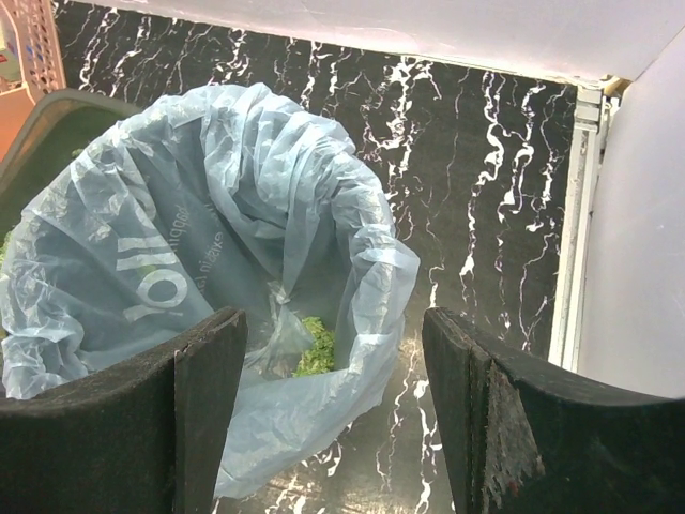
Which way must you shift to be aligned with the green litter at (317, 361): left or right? left
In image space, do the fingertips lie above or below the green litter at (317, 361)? above
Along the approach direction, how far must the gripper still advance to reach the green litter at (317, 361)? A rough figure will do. approx. 14 centimetres
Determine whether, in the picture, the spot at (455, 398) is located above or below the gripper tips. below
